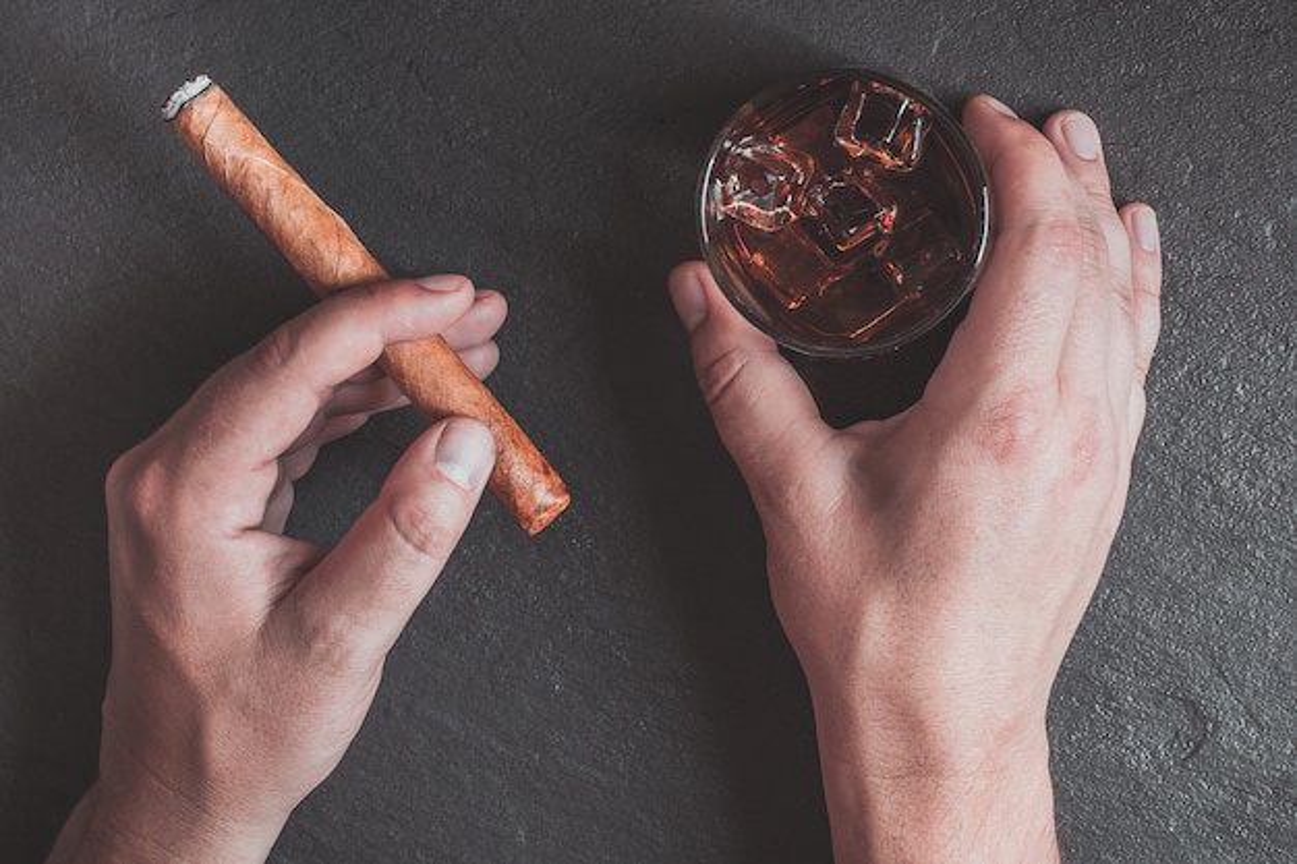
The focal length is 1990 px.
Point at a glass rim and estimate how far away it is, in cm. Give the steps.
Position in the image: (960, 154)
Edge pixels: (730, 301), (966, 133)
Size in the image = √((966 - 730)² + (301 - 133)²) = 290 px
True size ≈ 7.8 cm
Distance from the camera = focal length × true size / size in the image = 1990 × 7.8 / 290 = 53.5 cm
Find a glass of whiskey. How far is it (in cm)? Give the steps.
Position in the image: (844, 212)
Edge pixels: (705, 166), (981, 260)
Size in the image = √((981 - 705)² + (260 - 166)²) = 292 px
True size ≈ 8.0 cm
Distance from the camera = focal length × true size / size in the image = 1990 × 8.0 / 292 = 54.5 cm
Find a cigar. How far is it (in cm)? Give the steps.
Position in the image: (349, 270)
Edge pixels: (179, 92), (556, 514)
Size in the image = √((556 - 179)² + (514 - 92)²) = 566 px
True size ≈ 15.0 cm
Distance from the camera = focal length × true size / size in the image = 1990 × 15.0 / 566 = 52.7 cm
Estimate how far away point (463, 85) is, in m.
0.591
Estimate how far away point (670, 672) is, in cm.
61.0
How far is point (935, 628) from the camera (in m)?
0.548
